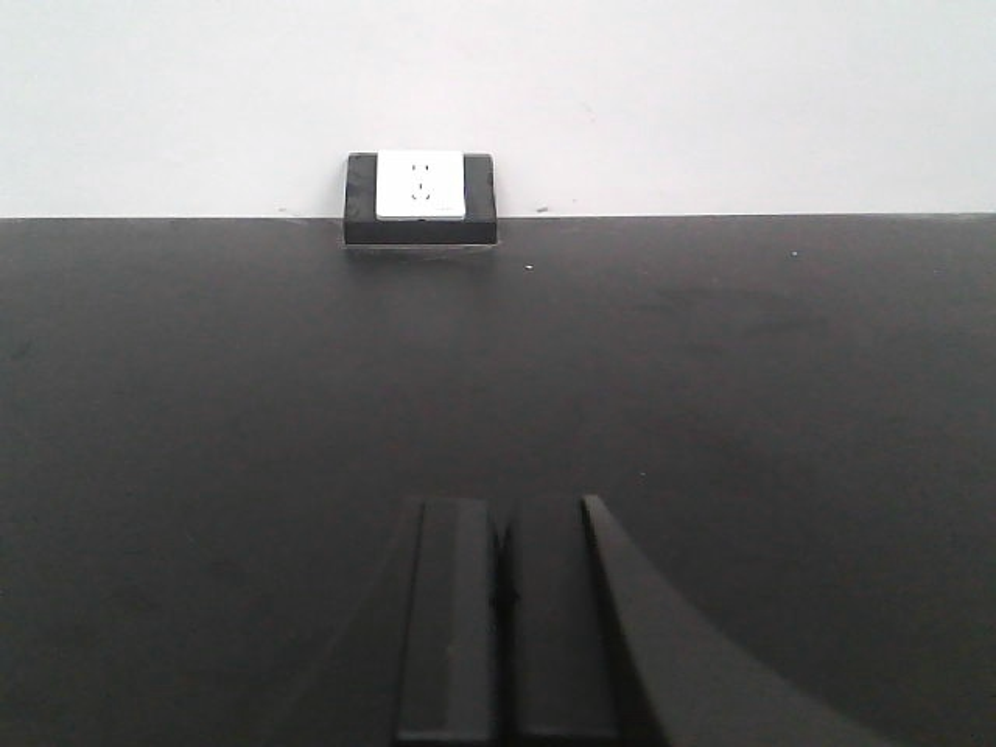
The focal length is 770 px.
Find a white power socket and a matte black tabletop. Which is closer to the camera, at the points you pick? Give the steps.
White power socket: at (417, 185), depth ≈ 74.8 cm
Matte black tabletop: at (747, 358), depth ≈ 54.1 cm
Compare the depths: 54.1 < 74.8
Closer to the camera: matte black tabletop
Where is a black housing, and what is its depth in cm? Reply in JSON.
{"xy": [360, 201], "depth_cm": 73.9}
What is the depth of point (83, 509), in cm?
37.7
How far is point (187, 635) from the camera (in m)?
0.310
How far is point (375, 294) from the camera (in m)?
0.626
